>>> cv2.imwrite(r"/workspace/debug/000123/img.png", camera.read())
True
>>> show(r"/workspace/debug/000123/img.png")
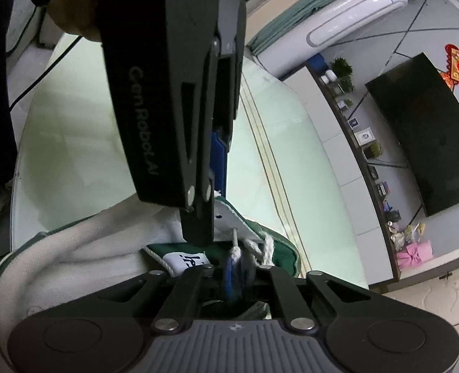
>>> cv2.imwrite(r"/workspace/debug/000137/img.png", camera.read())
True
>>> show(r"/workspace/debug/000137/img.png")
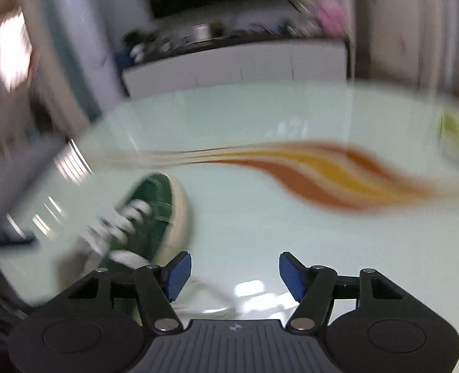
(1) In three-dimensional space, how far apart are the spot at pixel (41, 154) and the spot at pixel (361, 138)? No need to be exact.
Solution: 137 cm
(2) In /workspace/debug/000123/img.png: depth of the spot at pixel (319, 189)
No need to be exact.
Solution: 48 cm
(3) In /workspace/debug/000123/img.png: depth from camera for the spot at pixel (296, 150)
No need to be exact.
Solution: 47 cm
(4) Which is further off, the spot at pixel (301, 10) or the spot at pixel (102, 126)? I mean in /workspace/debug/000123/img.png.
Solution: The spot at pixel (301, 10)
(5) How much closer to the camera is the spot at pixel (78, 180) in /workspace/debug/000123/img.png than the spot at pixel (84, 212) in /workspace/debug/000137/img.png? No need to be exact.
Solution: 25 cm
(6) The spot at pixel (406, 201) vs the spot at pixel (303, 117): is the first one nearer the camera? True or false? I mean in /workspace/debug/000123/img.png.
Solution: False
